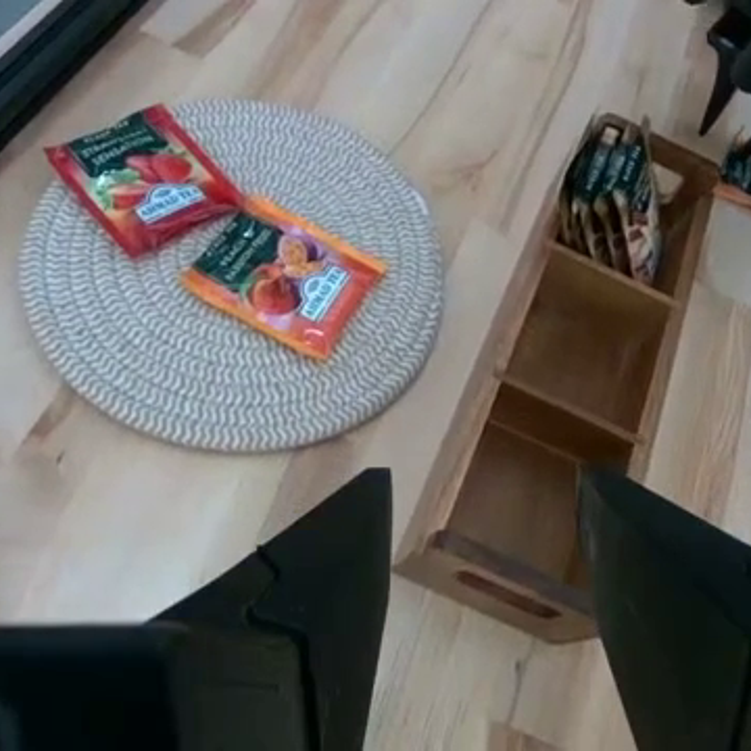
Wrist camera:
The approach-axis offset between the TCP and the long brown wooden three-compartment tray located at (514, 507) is 17 centimetres.
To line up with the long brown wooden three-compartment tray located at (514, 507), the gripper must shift right.
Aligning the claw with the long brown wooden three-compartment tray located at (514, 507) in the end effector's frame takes 3 centimetres right and 10 centimetres down.
